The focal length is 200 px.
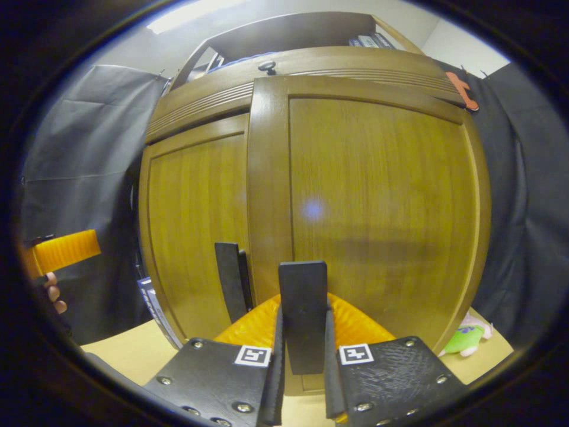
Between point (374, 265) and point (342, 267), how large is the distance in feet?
0.105

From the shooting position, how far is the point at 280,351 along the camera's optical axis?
0.221 ft

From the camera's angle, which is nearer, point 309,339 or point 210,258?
point 309,339

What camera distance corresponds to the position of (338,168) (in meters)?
0.157

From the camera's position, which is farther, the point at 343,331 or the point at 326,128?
the point at 326,128

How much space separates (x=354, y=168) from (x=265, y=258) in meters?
0.120

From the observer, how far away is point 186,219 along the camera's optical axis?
0.257 meters

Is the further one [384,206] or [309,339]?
[384,206]

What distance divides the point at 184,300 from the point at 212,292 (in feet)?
0.288

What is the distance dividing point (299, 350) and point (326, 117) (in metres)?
0.229

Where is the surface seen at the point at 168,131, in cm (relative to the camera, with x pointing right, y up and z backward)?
(-20.8, 16.2, -25.8)

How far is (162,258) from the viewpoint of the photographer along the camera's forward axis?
0.921 ft

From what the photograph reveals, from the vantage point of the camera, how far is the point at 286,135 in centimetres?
15.5

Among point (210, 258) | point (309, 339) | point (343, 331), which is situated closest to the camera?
point (343, 331)

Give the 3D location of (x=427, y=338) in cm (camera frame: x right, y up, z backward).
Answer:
(19.7, -20.3, -15.3)

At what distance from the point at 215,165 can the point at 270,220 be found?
138mm

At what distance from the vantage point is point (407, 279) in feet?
0.513

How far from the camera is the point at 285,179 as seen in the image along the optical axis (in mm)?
158

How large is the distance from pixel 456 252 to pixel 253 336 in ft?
0.749

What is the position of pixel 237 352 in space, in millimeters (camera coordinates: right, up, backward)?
(-23, -70, -62)

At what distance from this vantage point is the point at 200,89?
9.71 inches

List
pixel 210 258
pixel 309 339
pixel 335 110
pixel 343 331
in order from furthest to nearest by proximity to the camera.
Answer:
pixel 210 258 → pixel 335 110 → pixel 309 339 → pixel 343 331

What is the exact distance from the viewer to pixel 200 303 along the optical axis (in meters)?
0.265
